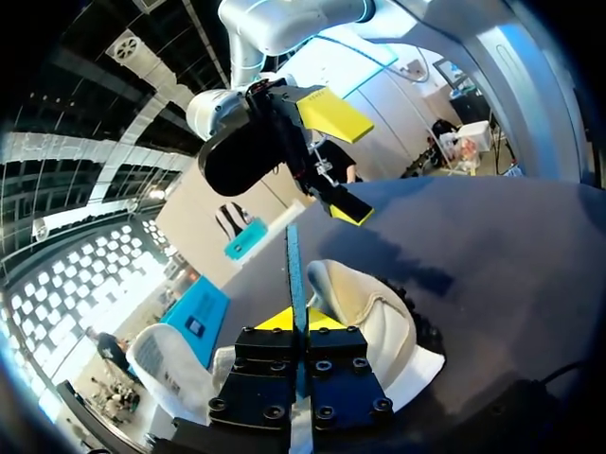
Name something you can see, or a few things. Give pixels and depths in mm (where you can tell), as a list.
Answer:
- insole (294, 270)
- shoe (369, 317): 102 mm

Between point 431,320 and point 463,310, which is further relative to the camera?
point 431,320

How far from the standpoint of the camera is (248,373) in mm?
62

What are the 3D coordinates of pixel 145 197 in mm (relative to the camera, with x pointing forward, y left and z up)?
(5314, 5405, 1199)

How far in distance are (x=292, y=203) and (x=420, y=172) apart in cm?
159.7

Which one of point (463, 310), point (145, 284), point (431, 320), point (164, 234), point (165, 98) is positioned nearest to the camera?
point (463, 310)

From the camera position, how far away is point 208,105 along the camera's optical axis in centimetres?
21.8

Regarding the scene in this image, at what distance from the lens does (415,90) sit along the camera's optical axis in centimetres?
183.6

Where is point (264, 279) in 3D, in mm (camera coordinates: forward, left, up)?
(590, 112, -145)

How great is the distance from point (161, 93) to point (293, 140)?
190.04 inches

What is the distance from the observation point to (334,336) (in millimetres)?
80

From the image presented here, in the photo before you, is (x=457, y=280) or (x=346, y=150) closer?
(x=457, y=280)

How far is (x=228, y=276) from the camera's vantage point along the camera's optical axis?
254.4cm

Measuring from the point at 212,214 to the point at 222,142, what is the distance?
2318 millimetres

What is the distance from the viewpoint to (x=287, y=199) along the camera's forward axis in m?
2.205

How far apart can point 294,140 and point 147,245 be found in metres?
6.979

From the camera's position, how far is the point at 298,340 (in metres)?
0.087

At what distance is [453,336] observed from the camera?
4.37 inches
